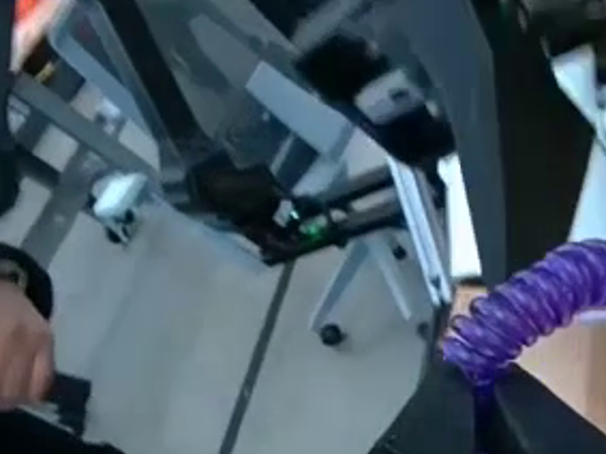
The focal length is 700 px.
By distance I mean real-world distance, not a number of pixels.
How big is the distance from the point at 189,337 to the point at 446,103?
269.9 cm

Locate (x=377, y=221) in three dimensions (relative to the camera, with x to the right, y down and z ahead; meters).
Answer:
(0.078, -0.005, 0.706)

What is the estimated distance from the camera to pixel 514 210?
12.9cm

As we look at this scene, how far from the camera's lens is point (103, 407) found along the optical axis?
2922 millimetres

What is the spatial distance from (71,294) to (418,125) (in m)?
4.005

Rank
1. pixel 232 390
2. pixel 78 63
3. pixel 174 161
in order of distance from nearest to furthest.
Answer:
pixel 174 161, pixel 78 63, pixel 232 390

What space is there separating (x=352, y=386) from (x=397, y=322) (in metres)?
0.215

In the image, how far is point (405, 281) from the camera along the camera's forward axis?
73.13 inches

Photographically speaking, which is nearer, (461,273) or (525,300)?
(525,300)

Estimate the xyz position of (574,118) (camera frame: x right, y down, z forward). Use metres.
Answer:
(0.067, -0.027, 0.165)

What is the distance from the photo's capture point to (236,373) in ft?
7.743

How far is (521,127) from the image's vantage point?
0.141 meters

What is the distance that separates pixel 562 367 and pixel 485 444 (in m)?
0.399

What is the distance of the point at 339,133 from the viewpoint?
5.337 feet

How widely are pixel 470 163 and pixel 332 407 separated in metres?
1.829

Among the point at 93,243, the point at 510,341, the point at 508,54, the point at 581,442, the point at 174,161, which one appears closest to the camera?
the point at 581,442

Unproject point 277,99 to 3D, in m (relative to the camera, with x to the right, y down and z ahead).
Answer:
(-0.049, -0.277, 1.567)

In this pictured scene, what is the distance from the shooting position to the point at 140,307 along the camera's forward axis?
3279 mm

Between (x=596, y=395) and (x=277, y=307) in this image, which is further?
(x=277, y=307)

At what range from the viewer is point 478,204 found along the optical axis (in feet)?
0.427

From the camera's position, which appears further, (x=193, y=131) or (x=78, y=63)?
(x=78, y=63)

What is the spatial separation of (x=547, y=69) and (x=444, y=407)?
0.354 feet

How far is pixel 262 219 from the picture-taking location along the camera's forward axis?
777 millimetres
